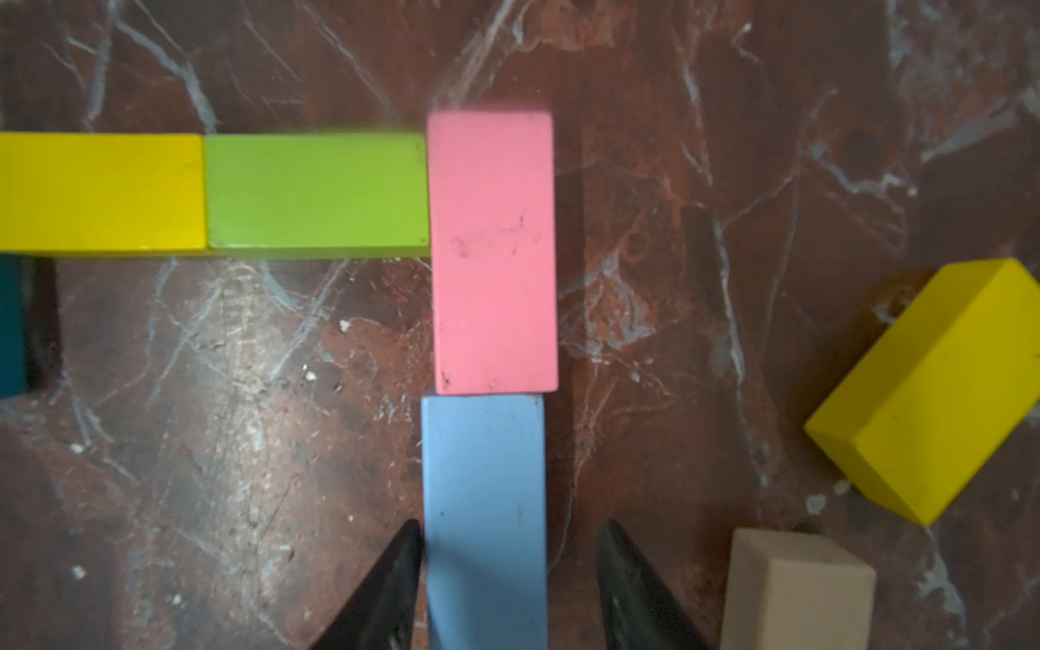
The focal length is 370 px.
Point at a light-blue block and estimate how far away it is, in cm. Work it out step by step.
Position in the image: (482, 434)
Edges: (425, 523), (545, 521)
Size in the image = sqrt((545 - 425)**2 + (523 - 521)**2) = 120 px
True size ~ 2.8 cm
Distance = focal length * true size / size in the image = 370 * 2.8 / 120 = 8.6 cm
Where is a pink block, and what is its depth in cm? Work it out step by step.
Position in the image: (493, 224)
Edges: (431, 254), (554, 250)
Size in the image = sqrt((554 - 431)**2 + (254 - 250)**2) = 123 px
True size ~ 2.8 cm
Distance = focal length * true size / size in the image = 370 * 2.8 / 123 = 8.4 cm
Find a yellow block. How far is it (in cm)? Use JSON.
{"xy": [106, 195], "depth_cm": 8.1}
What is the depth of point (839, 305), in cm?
10.5
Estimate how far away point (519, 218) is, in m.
0.08
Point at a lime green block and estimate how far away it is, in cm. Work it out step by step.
Position in the image: (316, 197)
Edges: (205, 198), (427, 193)
Size in the image = sqrt((427 - 205)**2 + (198 - 193)**2) = 222 px
True size ~ 5.0 cm
Distance = focal length * true size / size in the image = 370 * 5.0 / 222 = 8.3 cm
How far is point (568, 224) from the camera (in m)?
0.10
